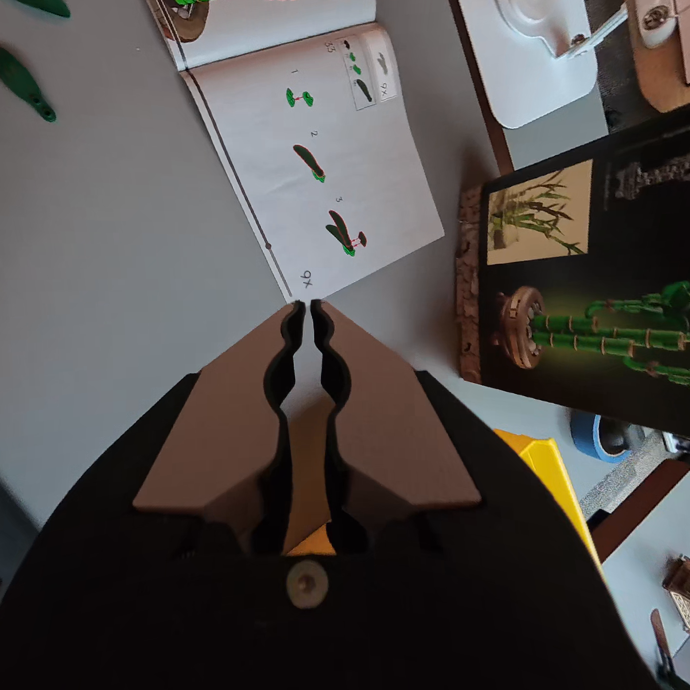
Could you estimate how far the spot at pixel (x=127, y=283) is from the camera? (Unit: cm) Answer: 24.1 centimetres
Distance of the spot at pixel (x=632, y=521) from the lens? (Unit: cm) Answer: 53.2 centimetres
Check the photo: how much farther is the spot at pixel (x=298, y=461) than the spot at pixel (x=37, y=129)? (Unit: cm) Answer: 10.9 centimetres
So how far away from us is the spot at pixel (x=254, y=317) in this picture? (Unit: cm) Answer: 28.5 centimetres
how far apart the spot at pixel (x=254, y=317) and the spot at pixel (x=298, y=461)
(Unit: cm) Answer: 13.4 centimetres
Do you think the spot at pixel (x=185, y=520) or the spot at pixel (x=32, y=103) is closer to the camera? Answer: the spot at pixel (x=185, y=520)
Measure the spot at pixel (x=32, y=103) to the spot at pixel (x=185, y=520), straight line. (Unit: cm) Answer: 28.6 centimetres
